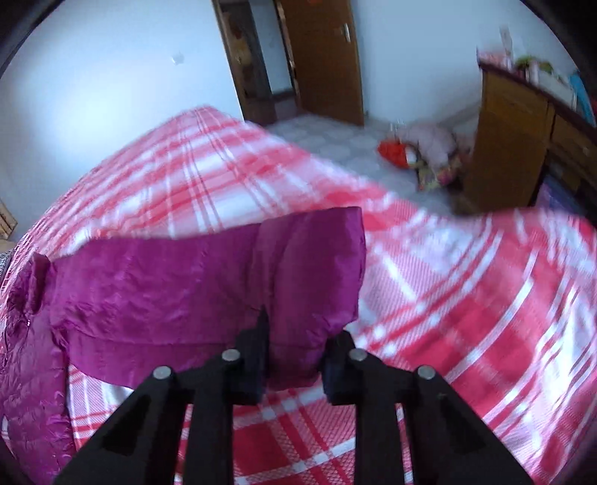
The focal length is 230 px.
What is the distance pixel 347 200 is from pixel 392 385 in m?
0.197

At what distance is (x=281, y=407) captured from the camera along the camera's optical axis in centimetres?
11.9

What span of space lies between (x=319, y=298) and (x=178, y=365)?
0.389ft

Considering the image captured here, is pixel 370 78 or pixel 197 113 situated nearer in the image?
pixel 197 113

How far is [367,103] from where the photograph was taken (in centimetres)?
165.1

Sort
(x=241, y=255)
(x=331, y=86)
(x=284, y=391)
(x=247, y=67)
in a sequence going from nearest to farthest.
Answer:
(x=284, y=391) < (x=241, y=255) < (x=331, y=86) < (x=247, y=67)

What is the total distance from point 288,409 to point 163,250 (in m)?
0.178

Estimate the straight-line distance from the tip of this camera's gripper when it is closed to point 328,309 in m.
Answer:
0.045

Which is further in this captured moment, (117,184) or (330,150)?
(330,150)

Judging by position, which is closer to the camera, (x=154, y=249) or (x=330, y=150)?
(x=154, y=249)

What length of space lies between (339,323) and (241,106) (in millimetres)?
2375

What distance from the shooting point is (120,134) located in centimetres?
141.2

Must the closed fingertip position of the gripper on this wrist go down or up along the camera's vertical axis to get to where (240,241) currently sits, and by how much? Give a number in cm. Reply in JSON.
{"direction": "up", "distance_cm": 4.7}

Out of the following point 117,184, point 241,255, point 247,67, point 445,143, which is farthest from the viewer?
point 247,67

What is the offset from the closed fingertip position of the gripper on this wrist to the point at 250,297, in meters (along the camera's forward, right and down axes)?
(0.028, -0.030, -0.006)

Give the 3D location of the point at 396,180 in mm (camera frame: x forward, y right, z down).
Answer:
(1288, 666, -468)

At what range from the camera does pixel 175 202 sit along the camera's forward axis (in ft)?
0.985

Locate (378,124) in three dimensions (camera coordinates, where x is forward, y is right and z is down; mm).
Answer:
(1702, 779, -1157)

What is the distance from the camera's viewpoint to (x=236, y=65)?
1.567 meters

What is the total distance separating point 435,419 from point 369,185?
24.2 centimetres

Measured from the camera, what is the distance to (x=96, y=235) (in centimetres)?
31.3

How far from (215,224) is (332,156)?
161.3 cm

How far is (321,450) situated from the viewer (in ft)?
0.323

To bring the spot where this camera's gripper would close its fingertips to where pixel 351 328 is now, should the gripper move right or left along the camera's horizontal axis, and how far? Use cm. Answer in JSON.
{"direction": "right", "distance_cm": 3.9}

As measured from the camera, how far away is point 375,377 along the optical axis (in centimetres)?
6.5

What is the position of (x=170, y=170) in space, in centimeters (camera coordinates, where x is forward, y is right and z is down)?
(39.5, -24.5, -17.0)

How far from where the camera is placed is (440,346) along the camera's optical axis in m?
0.119
